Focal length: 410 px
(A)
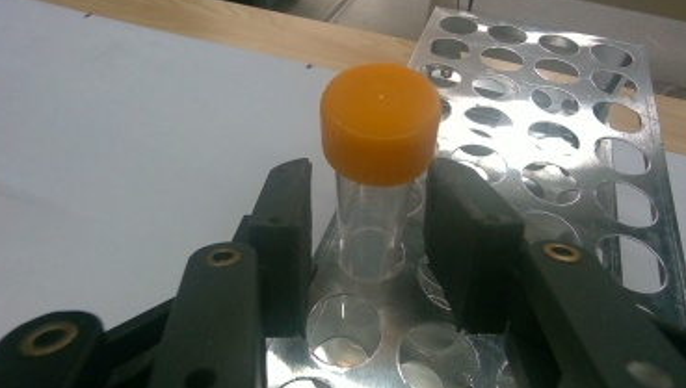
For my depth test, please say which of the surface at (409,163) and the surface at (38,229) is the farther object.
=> surface at (38,229)
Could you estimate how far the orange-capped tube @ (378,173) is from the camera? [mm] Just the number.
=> 66
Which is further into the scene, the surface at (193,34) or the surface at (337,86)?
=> surface at (193,34)
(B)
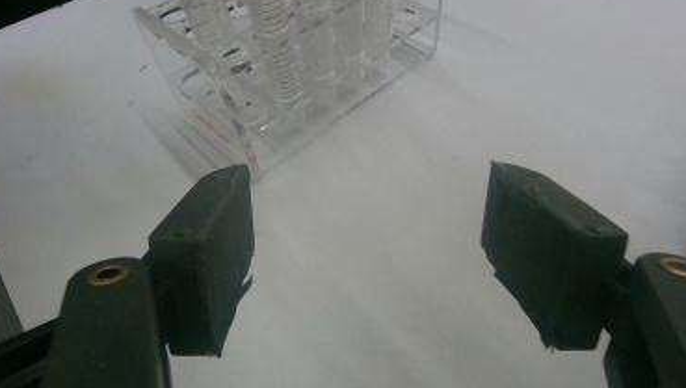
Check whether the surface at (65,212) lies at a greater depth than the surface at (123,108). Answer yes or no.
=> no
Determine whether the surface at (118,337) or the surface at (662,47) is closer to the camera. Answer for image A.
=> surface at (118,337)
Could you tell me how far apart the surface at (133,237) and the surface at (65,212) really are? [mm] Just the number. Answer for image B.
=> 48
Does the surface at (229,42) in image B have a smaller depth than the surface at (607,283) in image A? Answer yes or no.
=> no
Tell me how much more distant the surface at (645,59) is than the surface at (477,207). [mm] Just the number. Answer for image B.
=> 58
